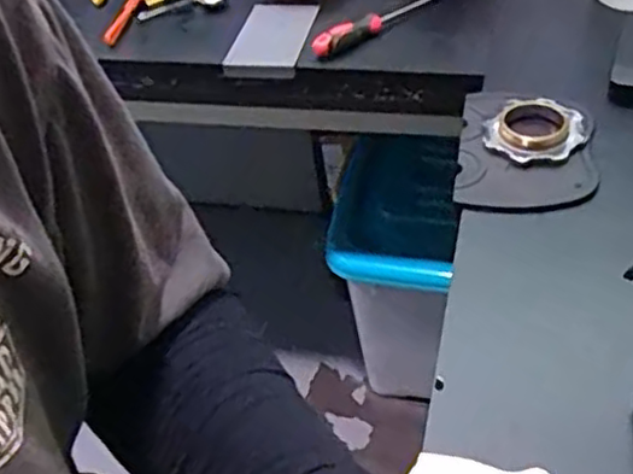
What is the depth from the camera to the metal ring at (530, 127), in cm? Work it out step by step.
Opposite edges: (482, 135), (592, 128)
Real size across the view ≈ 12.5 cm
Size in pixels = sqrt((592 - 482)^2 + (135 - 128)^2) = 110 px
Focal length ≈ 790 px
Depth = focal length * real size / size in pixels = 790 * 12.5 / 110 = 89.8 cm
